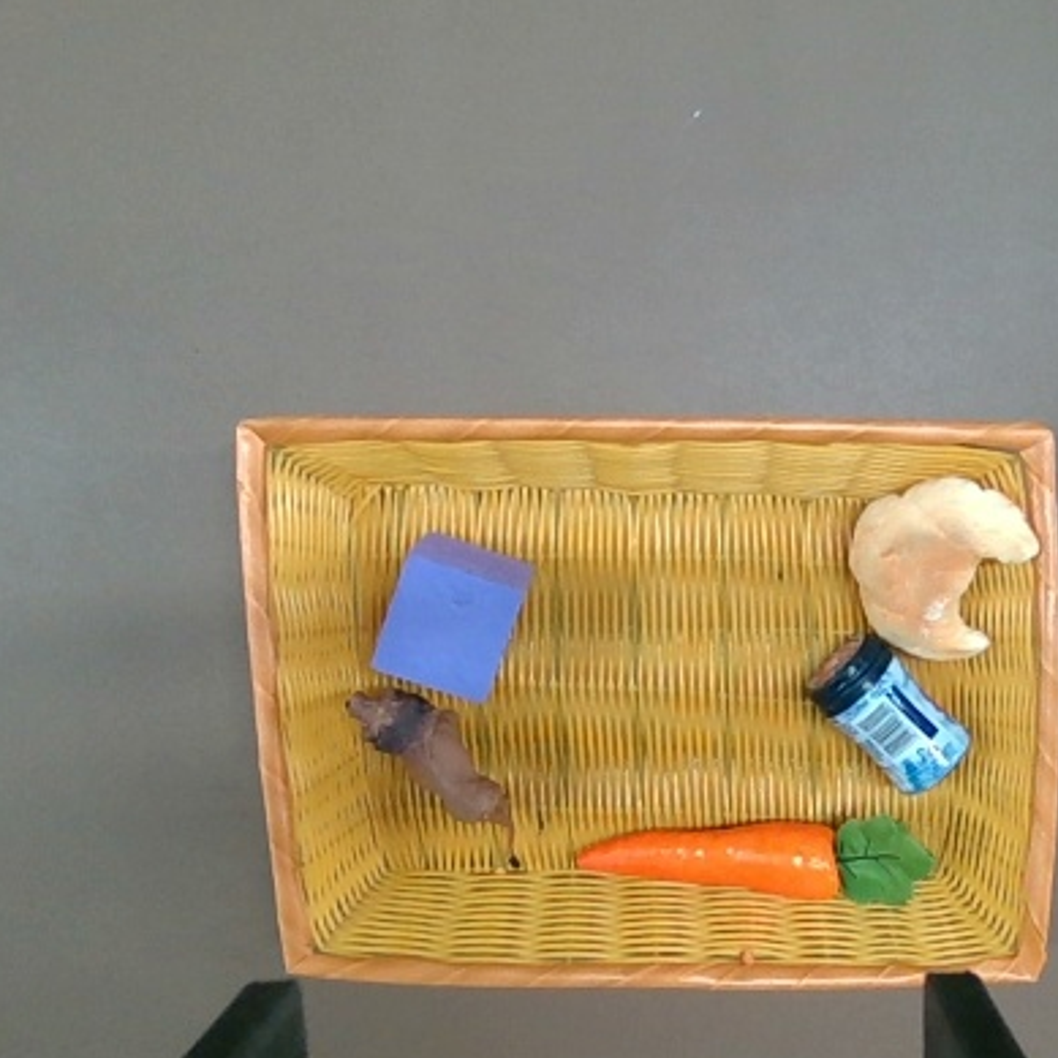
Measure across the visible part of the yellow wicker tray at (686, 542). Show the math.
Physical size ~ 28.3 cm
Edges: (648, 422), (648, 983)
Apparent size = 983 - 422 = 561 px
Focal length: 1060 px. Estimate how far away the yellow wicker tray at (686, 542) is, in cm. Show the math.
Depth = focal length * physical size / apparent size = 1060 * 28.3 / 561 = 53.5 cm
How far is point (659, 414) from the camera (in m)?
0.57
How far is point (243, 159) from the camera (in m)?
0.55
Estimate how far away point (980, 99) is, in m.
0.55
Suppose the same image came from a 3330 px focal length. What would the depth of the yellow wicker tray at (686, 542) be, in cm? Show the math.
Depth = focal length * physical size / apparent size = 3330 * 28.3 / 561 = 168.0 cm
